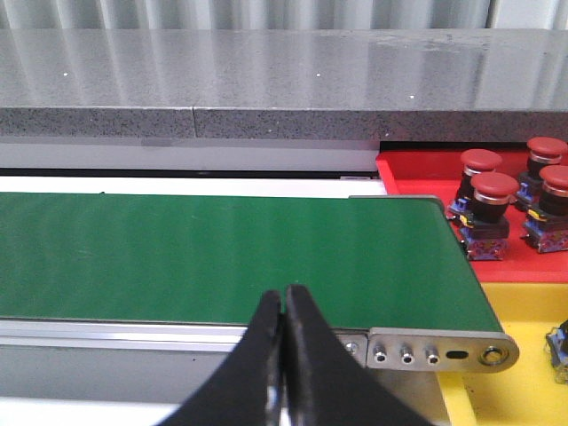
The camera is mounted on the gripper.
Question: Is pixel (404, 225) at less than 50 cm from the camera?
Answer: Yes.

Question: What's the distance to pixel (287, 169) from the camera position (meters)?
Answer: I'd say 0.550 m.

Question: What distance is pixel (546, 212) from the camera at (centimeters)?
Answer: Estimated at 38.3 cm.

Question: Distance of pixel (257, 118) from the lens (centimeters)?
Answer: 49.9 cm from the camera.

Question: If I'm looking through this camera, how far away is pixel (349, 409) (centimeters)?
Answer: Close to 6.3 cm.

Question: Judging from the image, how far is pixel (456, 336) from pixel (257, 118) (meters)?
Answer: 0.343 m

